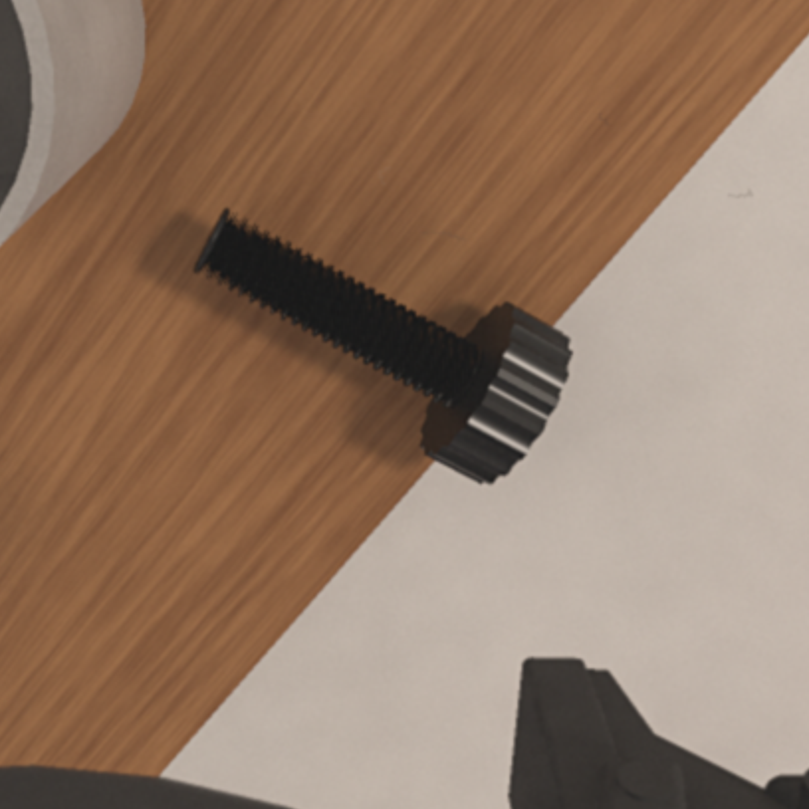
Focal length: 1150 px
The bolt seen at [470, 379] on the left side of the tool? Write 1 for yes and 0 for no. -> 0
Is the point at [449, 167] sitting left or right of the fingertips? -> Right for the point at [449, 167].
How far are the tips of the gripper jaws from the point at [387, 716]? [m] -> Distance is 0.207 meters.
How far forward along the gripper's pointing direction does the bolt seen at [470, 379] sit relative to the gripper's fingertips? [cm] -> The bolt seen at [470, 379]: 13.7 centimeters.
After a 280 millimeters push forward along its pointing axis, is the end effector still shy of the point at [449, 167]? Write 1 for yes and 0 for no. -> 0
